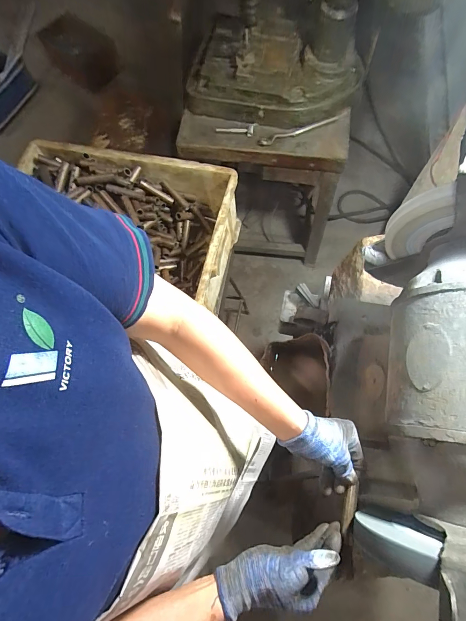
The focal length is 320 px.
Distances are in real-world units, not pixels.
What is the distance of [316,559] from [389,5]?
119.3cm

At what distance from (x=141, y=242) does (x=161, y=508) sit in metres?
0.24

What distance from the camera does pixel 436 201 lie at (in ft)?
1.31

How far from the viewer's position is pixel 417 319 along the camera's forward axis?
378 millimetres

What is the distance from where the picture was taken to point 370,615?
1.00 metres

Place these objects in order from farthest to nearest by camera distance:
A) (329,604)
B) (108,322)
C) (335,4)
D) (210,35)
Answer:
(210,35), (329,604), (335,4), (108,322)

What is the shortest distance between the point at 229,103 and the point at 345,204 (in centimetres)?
88.5

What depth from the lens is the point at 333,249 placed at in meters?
1.71

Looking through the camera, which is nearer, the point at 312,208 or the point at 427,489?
the point at 427,489

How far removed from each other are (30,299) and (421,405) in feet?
1.23

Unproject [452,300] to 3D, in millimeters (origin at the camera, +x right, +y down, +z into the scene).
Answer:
(254, -9, 352)

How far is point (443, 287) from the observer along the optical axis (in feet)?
1.19

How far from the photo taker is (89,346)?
231 millimetres

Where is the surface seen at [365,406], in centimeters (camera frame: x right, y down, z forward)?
(23.1, 17.0, 52.0)

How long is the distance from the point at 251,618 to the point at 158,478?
4.313 feet

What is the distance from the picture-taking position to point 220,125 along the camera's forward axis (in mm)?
1073

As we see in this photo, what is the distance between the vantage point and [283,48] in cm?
105.5

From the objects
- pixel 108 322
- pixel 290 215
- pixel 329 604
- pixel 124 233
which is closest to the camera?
pixel 108 322

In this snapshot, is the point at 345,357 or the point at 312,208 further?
the point at 312,208

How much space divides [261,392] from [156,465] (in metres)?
0.14

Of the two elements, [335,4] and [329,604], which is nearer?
[335,4]

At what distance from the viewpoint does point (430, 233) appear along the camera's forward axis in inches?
17.69

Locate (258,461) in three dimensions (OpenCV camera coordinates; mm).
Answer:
(51, 295, 581)
